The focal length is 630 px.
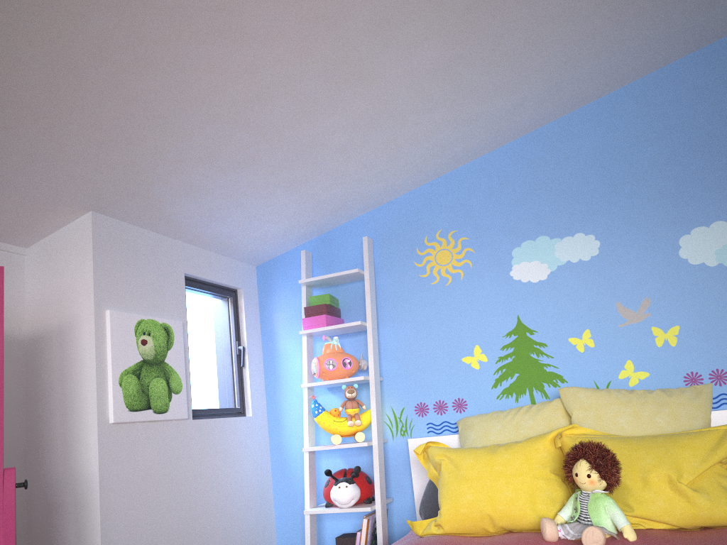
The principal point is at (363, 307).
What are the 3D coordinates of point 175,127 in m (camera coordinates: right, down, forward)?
(-0.65, -0.62, 2.16)

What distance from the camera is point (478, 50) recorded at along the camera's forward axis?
230cm

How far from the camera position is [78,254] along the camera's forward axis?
8.17ft

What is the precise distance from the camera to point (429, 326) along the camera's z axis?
316 centimetres

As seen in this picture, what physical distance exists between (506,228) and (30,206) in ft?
6.80

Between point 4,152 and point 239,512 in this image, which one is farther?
point 239,512

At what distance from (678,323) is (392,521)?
162 cm

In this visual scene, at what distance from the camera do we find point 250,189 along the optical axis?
2.74 m

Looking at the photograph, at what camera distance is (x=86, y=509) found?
7.59 feet

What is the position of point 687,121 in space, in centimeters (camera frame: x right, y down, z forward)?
(145, -83, 282)

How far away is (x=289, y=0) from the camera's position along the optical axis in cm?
179

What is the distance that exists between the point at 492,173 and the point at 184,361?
1742 mm

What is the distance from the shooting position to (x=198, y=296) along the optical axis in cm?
315

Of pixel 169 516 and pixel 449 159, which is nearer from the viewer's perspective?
pixel 169 516

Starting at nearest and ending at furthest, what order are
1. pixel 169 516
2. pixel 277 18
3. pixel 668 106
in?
pixel 277 18 < pixel 169 516 < pixel 668 106

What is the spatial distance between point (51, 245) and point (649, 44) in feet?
8.61

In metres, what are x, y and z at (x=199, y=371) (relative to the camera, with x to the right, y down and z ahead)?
(-0.80, 0.31, 3.06)

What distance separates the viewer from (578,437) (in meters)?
2.30

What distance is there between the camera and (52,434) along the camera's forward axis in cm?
242

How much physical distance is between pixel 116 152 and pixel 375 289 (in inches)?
57.7

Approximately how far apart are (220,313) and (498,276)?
1.44m

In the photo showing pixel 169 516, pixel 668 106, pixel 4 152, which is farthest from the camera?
pixel 668 106

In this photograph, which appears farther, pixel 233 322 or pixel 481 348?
pixel 233 322
